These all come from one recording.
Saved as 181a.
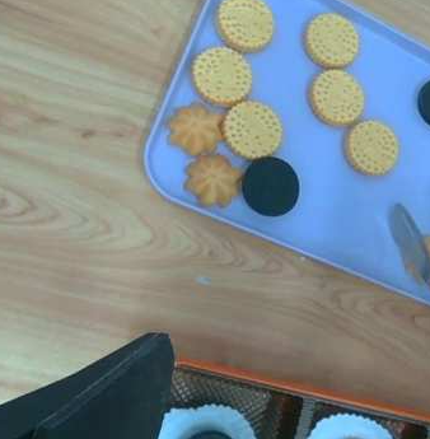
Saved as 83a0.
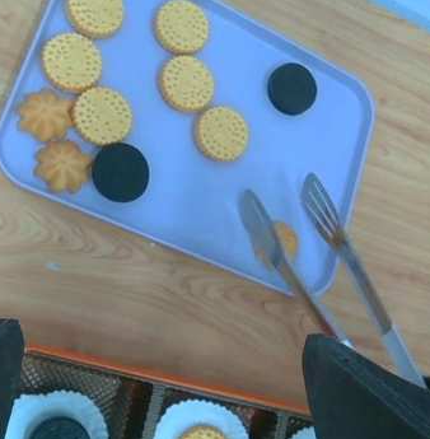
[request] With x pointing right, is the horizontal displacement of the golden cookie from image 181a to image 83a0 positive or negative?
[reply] negative
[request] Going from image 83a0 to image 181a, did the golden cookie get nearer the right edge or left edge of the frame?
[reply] right edge
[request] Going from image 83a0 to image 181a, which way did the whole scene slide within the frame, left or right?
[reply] right
